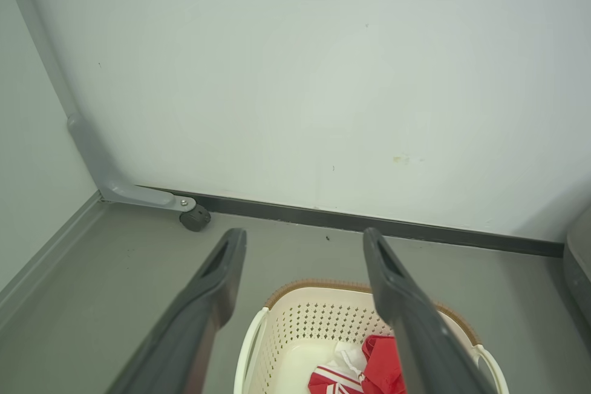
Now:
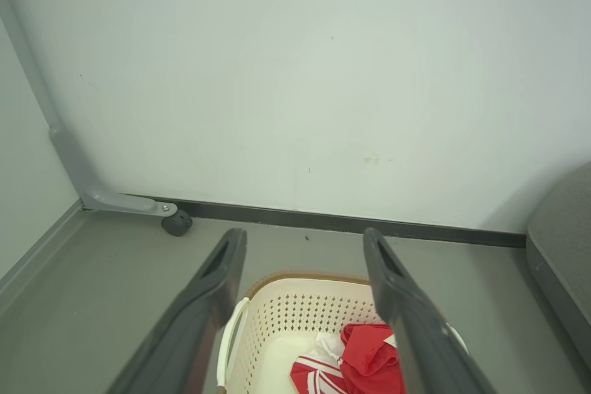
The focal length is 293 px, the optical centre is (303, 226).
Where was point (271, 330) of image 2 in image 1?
[289, 337]
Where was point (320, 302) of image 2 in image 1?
[342, 312]
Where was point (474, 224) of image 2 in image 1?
[507, 230]
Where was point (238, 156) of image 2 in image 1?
[260, 151]
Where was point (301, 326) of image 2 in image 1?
[320, 334]
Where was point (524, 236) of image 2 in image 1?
[561, 246]
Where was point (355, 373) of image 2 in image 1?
[378, 392]
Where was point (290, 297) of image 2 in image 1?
[311, 305]
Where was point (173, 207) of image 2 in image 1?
[191, 202]
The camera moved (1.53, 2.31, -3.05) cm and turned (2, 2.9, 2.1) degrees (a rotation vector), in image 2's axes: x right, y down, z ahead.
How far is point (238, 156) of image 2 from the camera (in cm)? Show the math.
Same point in image 1: (260, 151)
Lens distortion: small
Corrected for the turn = (260, 151) rotated by (-2, -2.9, -2.1) degrees = (243, 163)
Parallax in y = 163 - 156 = 7 px, too small to triangulate
Depth ≈ 62.7 cm
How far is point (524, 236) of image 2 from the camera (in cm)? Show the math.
Same point in image 1: (561, 246)
Lens distortion: too large to triangulate
Depth ≈ 74.4 cm
